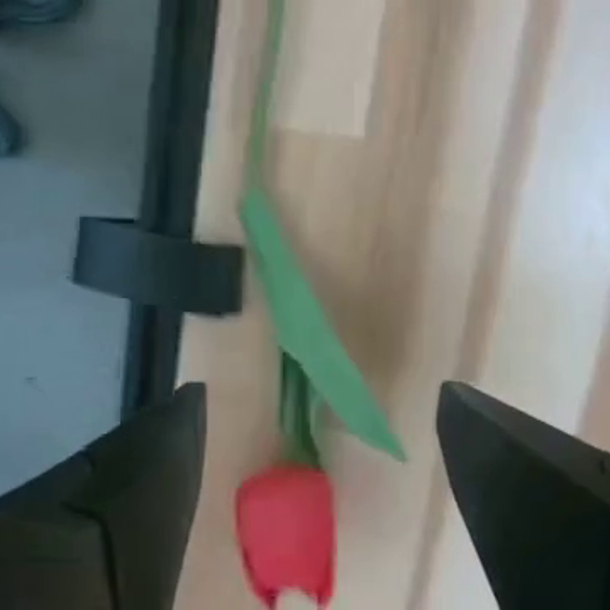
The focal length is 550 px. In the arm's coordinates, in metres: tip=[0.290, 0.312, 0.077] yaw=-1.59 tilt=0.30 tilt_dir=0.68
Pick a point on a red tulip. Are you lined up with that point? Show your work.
Red tulip: pixel (287, 526)
Spot straight below the gripper: (345, 340)
Gap right in the picture ≈ -0.017 m
Gap up in the picture ≈ -0.061 m
Picture right, in the arm's axes = (cos(yaw), sin(yaw)) = (cos(-1.59), sin(-1.59)) = (-0.019, -1.000)
Picture up, in the arm's axes = (-sin(yaw), cos(yaw)) = (1.000, -0.019)
Move = gap right × picture right + gap up × picture up = -0.017 × (-0.019, -1.000) + (-0.061) × (1.000, -0.019) = (-0.061, 0.018) m
New position = tip + move = (0.290, 0.312) + (-0.061, 0.018) = (0.229, 0.330) m
Distance to move = √((-0.061)² + 0.018²) = 0.064 m
Lined up (within 0.02 m)? 0.064 ≥ 0.02, so no
